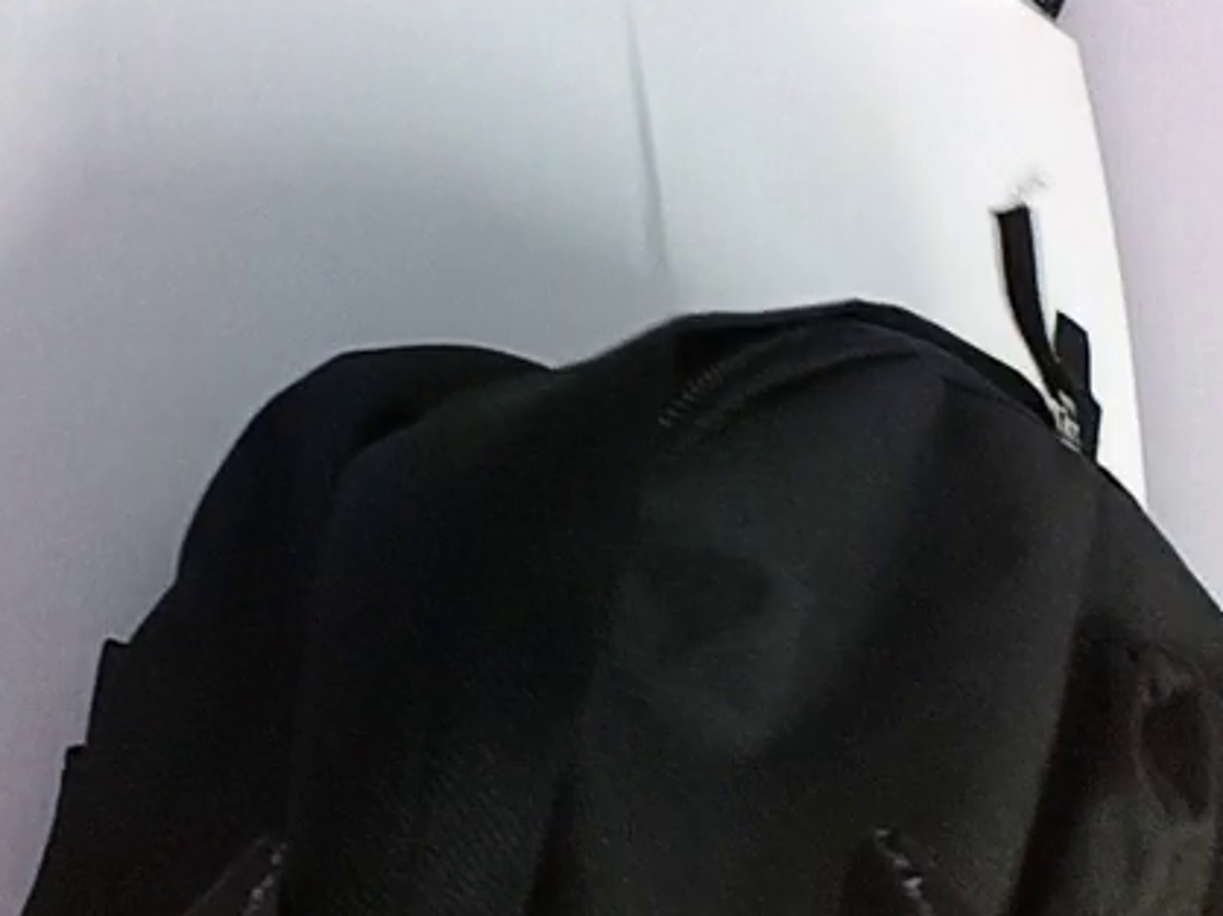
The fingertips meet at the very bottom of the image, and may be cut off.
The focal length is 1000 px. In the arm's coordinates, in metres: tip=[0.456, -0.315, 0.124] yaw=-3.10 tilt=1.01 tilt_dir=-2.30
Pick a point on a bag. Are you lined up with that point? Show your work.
Bag: pixel (516, 712)
Spot straight below the gripper: (601, 875)
Gap right in the image ≈ -0.006 m
Gap up in the image ≈ 0.018 m
Image right, in the arm's axes = (cos(yaw), sin(yaw)) = (cos(-3.10), sin(-3.10)) = (-0.999, -0.042)
Image up, in the arm's axes = (-sin(yaw), cos(yaw)) = (0.042, -0.999)
Move = gap right × image right + gap up × image up = -0.006 × (-0.999, -0.042) + 0.018 × (0.042, -0.999) = (0.007, -0.018) m
Goal = tip + move = (0.456, -0.315) + (0.007, -0.018) = (0.463, -0.333) m
Distance to move = √(0.007² + (-0.018)²) = 0.019 m
Lined up (within 0.02 m)? 0.019 < 0.02, so yes
